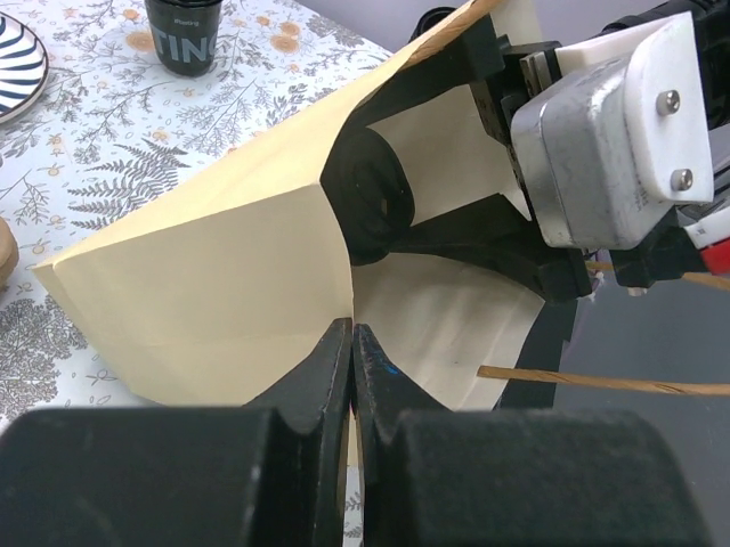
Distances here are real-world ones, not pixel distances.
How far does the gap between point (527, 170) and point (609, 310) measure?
49.1 cm

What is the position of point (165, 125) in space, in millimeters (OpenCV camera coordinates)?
(-208, -166, 487)

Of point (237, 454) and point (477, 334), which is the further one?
point (477, 334)

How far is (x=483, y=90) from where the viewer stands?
20.7 cm

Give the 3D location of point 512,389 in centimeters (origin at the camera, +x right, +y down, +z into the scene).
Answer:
(15.3, 10.9, 43.6)

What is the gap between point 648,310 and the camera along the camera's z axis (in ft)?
1.809

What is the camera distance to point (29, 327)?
34.4cm

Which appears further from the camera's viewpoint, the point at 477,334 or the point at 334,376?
the point at 477,334

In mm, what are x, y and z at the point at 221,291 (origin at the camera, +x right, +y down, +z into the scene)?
(-50, 5, 167)

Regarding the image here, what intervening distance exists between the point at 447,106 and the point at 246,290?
6.66 inches

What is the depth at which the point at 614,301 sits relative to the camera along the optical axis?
54.3 centimetres

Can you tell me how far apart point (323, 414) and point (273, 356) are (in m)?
0.108

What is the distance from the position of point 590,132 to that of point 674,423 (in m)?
0.504

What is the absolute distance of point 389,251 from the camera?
26.9cm

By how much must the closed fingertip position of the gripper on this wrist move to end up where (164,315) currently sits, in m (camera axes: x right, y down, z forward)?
(-0.083, -0.001, 0.048)

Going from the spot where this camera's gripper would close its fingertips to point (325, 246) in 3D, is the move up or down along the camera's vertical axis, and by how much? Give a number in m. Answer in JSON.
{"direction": "up", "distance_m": 0.027}

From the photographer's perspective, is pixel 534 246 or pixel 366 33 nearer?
pixel 534 246

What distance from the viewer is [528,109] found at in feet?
0.379

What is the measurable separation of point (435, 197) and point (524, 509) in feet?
0.870

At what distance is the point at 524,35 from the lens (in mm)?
216

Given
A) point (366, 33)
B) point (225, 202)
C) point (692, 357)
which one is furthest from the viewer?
point (366, 33)

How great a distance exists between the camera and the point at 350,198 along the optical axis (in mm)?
258

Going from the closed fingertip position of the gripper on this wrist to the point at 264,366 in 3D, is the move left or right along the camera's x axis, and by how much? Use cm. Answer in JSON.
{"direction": "left", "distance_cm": 3.6}

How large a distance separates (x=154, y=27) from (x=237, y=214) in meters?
0.461

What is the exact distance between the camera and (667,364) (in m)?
0.514

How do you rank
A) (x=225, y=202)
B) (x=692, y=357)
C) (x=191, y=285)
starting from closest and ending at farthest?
(x=225, y=202) → (x=191, y=285) → (x=692, y=357)

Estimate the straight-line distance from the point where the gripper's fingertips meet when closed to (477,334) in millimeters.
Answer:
106
